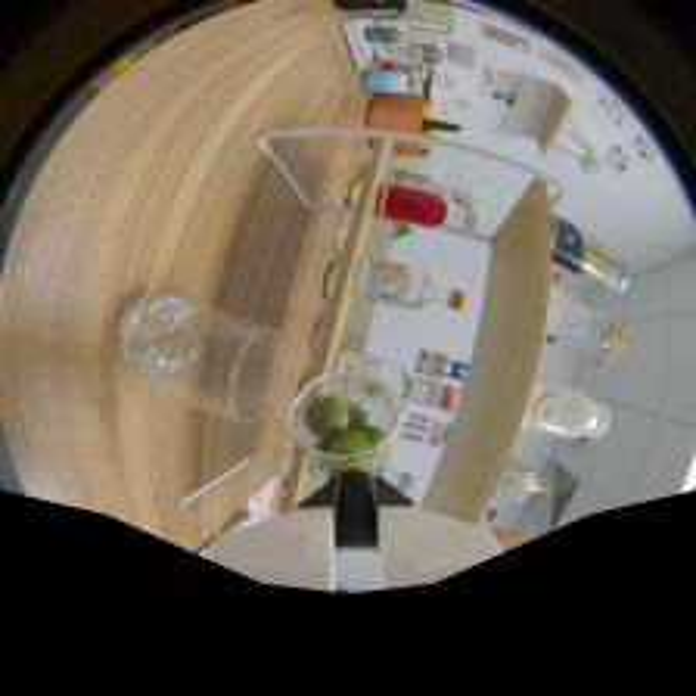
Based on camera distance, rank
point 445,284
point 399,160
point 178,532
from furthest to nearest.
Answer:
point 445,284 → point 399,160 → point 178,532

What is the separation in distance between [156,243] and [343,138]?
1.613ft

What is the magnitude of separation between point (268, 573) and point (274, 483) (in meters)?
0.66

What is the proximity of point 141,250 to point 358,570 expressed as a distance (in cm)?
301.6

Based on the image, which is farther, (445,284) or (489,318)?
(445,284)

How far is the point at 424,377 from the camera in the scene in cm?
197.9

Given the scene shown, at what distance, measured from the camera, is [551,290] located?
0.650ft

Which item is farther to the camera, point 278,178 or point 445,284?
point 445,284

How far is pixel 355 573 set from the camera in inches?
81.67

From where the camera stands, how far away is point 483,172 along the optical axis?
1.01 meters

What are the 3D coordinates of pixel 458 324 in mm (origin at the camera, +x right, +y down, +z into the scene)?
(830, -191, 1930)

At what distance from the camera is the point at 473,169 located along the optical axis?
40.22 inches

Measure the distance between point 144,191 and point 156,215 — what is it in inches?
1.16

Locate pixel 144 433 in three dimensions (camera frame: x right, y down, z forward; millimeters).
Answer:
(-205, 84, 206)

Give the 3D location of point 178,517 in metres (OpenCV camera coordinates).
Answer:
(-0.233, 0.230, 0.261)

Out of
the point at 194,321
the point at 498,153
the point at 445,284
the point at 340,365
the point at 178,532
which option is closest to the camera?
the point at 194,321

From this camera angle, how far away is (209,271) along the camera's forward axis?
0.851ft

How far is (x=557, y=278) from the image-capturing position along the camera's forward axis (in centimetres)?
29.7

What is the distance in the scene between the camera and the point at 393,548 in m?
0.07

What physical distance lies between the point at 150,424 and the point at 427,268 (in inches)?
81.32

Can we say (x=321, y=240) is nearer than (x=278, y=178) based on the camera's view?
No

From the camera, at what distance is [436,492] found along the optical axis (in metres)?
0.33

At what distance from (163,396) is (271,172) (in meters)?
0.31
